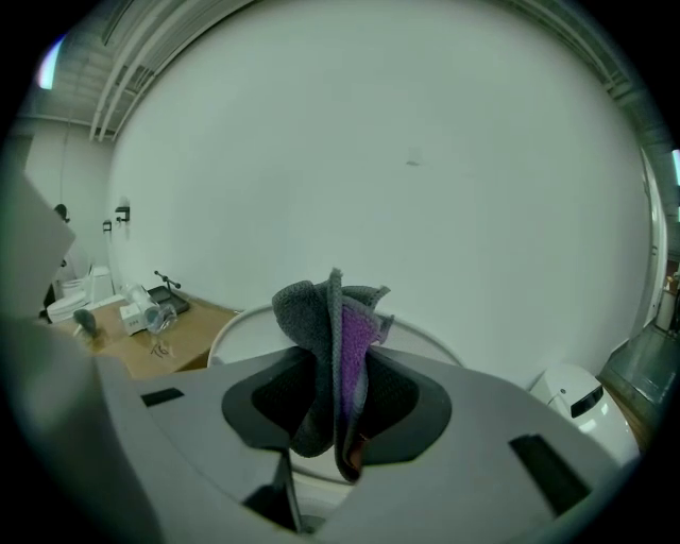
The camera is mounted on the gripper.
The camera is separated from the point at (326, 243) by 13 inches.
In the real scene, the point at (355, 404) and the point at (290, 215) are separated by 14 inches, point to point.
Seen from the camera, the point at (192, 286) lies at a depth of 17 inches.
